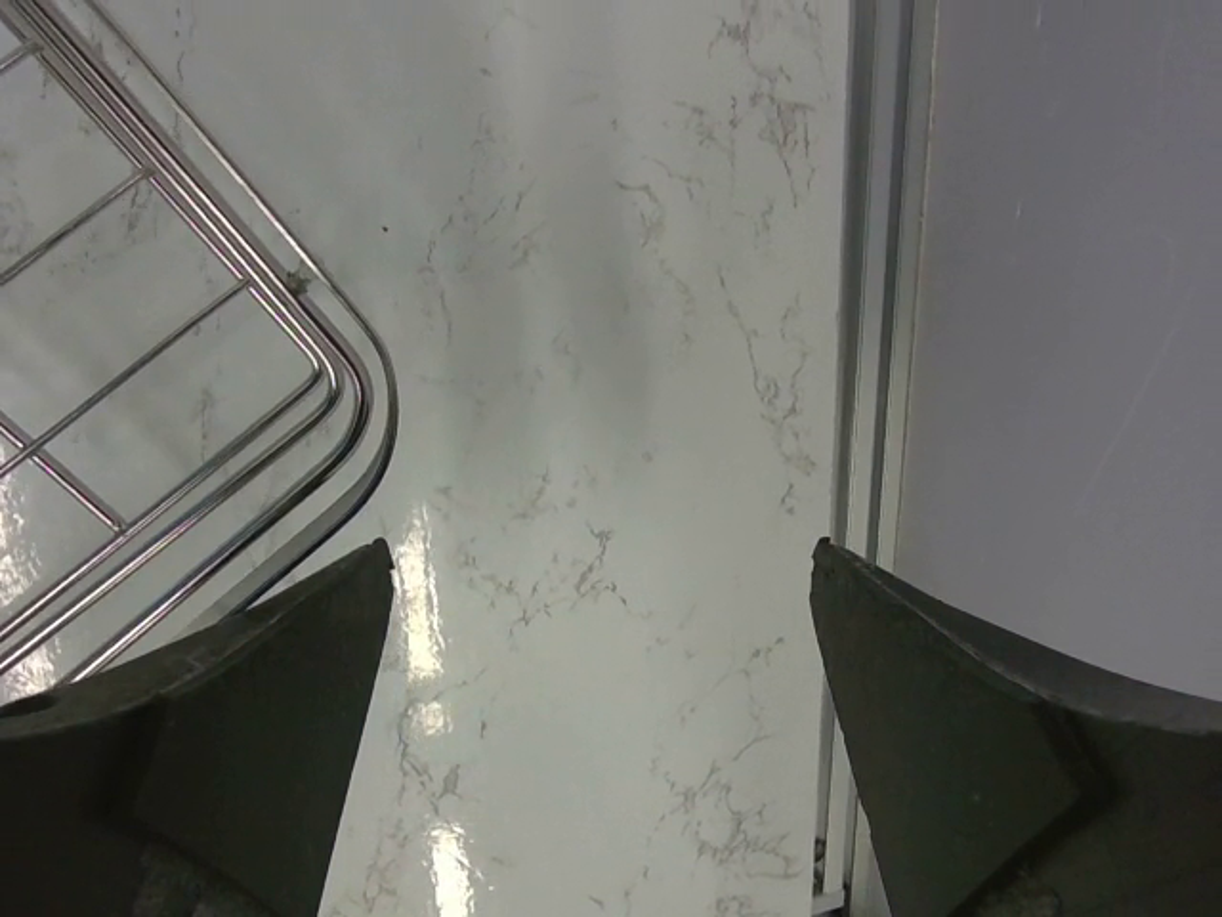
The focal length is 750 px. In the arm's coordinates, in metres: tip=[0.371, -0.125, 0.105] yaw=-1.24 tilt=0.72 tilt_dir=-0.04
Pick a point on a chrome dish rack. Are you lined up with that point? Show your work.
Chrome dish rack: at (249, 497)
Going straight down, the gripper lands at: (510, 471)
Offset right in the image ≈ -0.075 m
Offset up in the image ≈ -0.003 m
Image right, in the arm's axes = (cos(yaw), sin(yaw)) = (cos(-1.24), sin(-1.24)) = (0.325, -0.946)
Image up, in the arm's axes = (-sin(yaw), cos(yaw)) = (0.946, 0.325)
Move = offset right · image right + offset up · image up = -0.075 · (0.325, -0.946) + (-0.003) · (0.946, 0.325) = (-0.027, 0.070) m
New position = tip + move = (0.371, -0.125) + (-0.027, 0.070) = (0.344, -0.055) m
Distance to move = √((-0.027)² + 0.070²) = 0.075 m
Lined up (within 0.02 m)? 0.075 ≥ 0.02, so no
